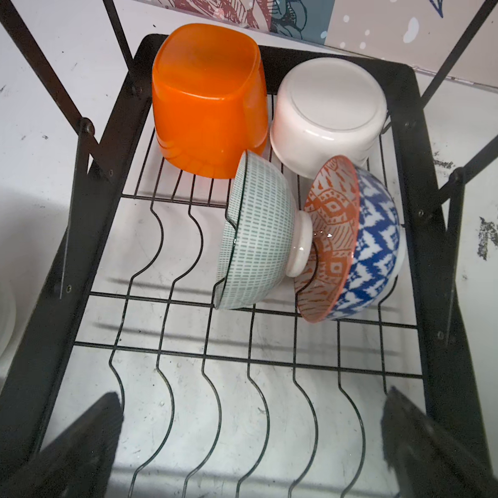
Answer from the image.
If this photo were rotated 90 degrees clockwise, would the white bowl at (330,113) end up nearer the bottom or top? bottom
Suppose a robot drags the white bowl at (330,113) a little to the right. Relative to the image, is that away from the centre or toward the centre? away from the centre
